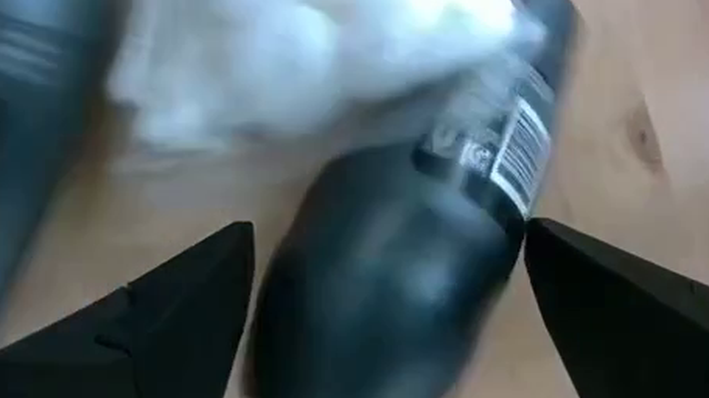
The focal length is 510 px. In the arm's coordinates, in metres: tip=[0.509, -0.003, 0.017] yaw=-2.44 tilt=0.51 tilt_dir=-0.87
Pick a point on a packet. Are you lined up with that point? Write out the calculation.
Packet: pixel (311, 25)
Spot straight below the gripper: (402, 248)
Offset right in the picture ~ -0.019 m
Offset up in the picture ~ 0.044 m
Picture right, in the arm's axes = (cos(yaw), sin(yaw)) = (cos(-2.44), sin(-2.44)) = (-0.764, -0.645)
Picture up, in the arm's axes = (-sin(yaw), cos(yaw)) = (0.645, -0.764)
Move = offset right * picture right + offset up * picture up = -0.019 * (-0.764, -0.645) + 0.044 * (0.645, -0.764) = (0.043, -0.021) m
Target = tip + move = (0.509, -0.003) + (0.043, -0.021) = (0.552, -0.024) m
Distance to move = sqrt(0.043**2 + (-0.021)**2) = 0.048 m
Lined up (within 0.02 m)? 0.048 >= 0.02, so no
